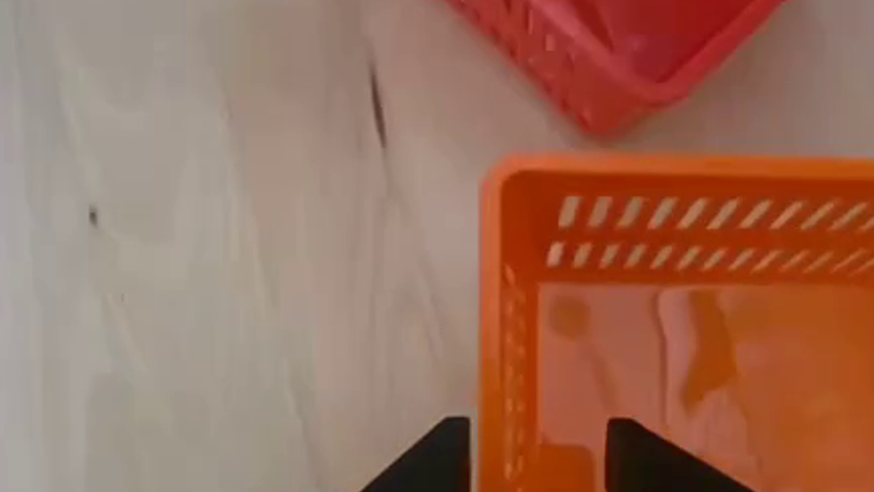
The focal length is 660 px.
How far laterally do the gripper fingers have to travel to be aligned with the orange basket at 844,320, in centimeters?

right by 8.9

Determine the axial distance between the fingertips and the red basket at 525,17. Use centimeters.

7.2

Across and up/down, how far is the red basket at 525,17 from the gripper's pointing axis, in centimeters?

right by 0.1, up by 7.1

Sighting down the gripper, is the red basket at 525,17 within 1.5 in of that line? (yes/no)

No.

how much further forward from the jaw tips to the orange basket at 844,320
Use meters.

0.070

